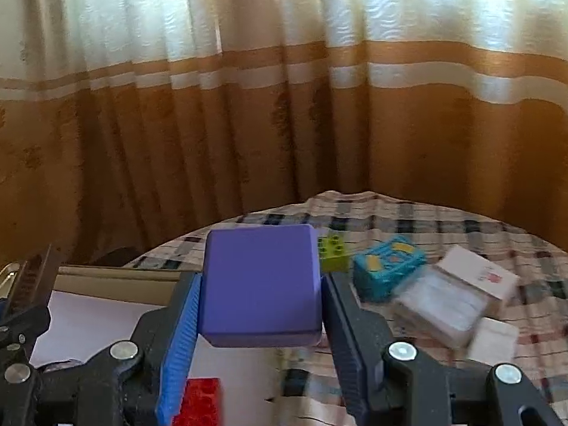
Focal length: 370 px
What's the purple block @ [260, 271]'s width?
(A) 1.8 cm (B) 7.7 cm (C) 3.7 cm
(C)
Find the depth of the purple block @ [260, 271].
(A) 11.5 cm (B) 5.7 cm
(A)
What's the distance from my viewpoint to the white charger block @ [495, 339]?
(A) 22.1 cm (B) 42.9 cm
(A)
